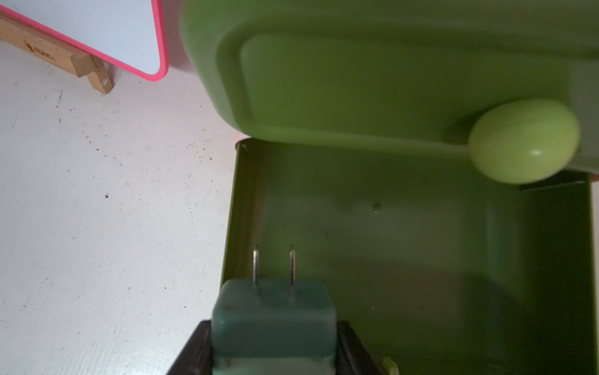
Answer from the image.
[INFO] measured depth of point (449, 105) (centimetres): 8.0
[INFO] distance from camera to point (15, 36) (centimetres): 22.1
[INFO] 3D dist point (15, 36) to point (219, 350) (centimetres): 34.4
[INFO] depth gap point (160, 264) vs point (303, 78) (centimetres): 16.5
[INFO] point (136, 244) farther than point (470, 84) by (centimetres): 16.7
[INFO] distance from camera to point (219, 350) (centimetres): 6.9
